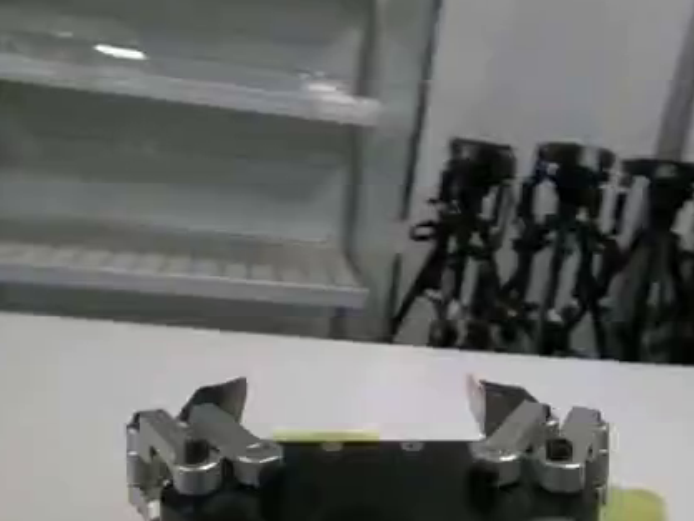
pixel [183, 233] observed depth (cm)	139
depth order pixel [305, 395] vs pixel [94, 50] - farther	pixel [94, 50]
pixel [518, 257]/pixel [381, 222] farther from lens	pixel [518, 257]
depth at pixel [220, 285] (cm)	107
distance camera to pixel [67, 165] (cm)	132
